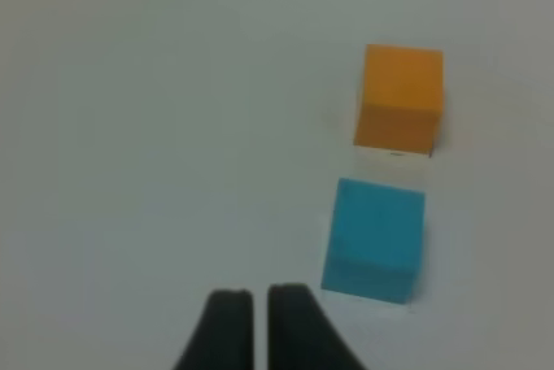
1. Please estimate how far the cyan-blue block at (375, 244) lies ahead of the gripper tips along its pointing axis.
20.5 cm
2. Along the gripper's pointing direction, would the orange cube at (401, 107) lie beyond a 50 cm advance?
no
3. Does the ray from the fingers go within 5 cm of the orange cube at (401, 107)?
no
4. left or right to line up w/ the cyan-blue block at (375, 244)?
right
